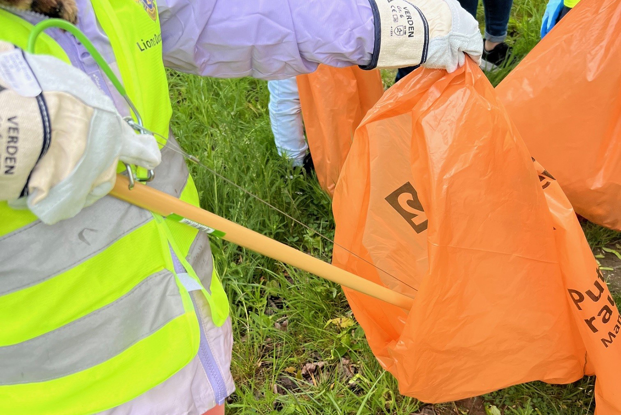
(1) What's the length of the vector from the orange plastic trash bag near (335, 114) to the surface at (441, 280)?
Solution: 0.79m
(2) Tell me: the orange plastic trash bag near (335, 114) or the green rubber loop handle near (81, 40), which is nearer the camera?
Solution: the green rubber loop handle
(3) How far does the camera sit from the surface at (428, 94)?
Solution: 1.36m
(4) Report the depth value at the surface at (182, 327).
Solution: 1.15m
(5) what depth is the surface at (441, 280) at
Solution: 1.36m
(6) I want to know how far the surface at (134, 251) is from the camera.
Solution: 1.08m
(7) What's the straight distance from the green rubber loop handle near (81, 40) over to the surface at (134, 251)?
Solution: 0.32m
